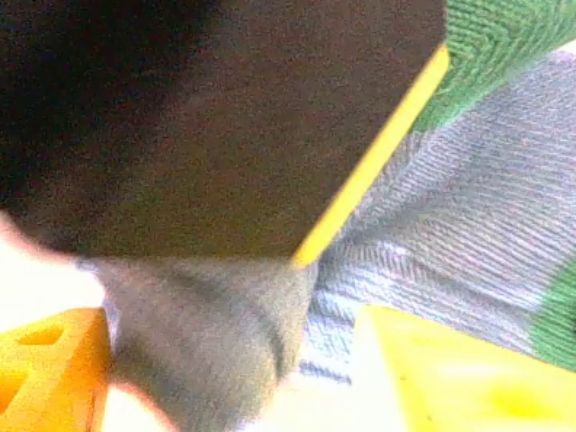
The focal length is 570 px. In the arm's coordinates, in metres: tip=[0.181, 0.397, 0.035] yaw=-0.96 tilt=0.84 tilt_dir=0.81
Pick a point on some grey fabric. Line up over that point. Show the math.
Grey fabric: pixel (483, 202)
Where the gripper would land: (232, 338)
Gap right in the picture ≈ 0.046 m
Gap up in the picture ≈ 0.025 m
Picture right, in the arm's axes = (cos(yaw), sin(yaw)) = (cos(-0.96), sin(-0.96)) = (0.574, -0.819)
Picture up, in the arm's axes = (-sin(yaw), cos(yaw)) = (0.819, 0.574)
Move = gap right × picture right + gap up × picture up = 0.046 × (0.574, -0.819) + 0.025 × (0.819, 0.574) = (0.047, -0.023) m
Goal = tip + move = (0.181, 0.397) + (0.047, -0.023) = (0.228, 0.374) m
Length of the move = √(0.047² + (-0.023)²) = 0.052 m
Lined up before the move (within 0.02 m)? 0.052 ≥ 0.02, so no
